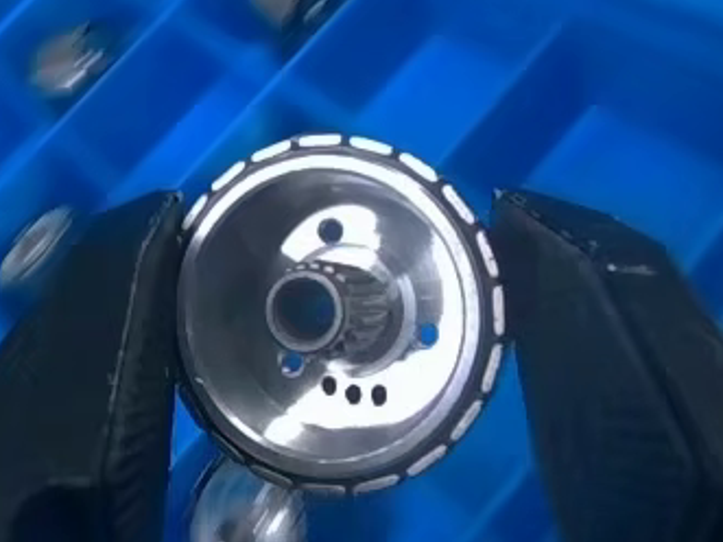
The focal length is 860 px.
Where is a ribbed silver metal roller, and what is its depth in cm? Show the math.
Position in the image: (341, 293)
Opposite edges: (341, 136), (341, 492)
Size in pixels = 492 - 136 = 356 px
Actual size: about 4.0 cm
Distance = focal length * actual size / size in pixels = 860 * 4.0 / 356 = 9.7 cm
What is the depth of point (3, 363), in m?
0.071
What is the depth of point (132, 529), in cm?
6.8
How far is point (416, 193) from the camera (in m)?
0.099
